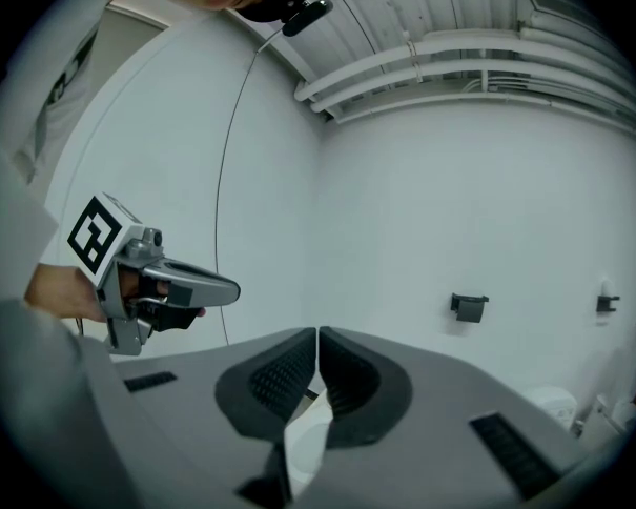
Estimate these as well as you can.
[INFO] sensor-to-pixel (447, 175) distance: 746 millimeters
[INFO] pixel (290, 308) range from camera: 1155 millimeters
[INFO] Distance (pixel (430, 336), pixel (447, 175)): 960 millimeters
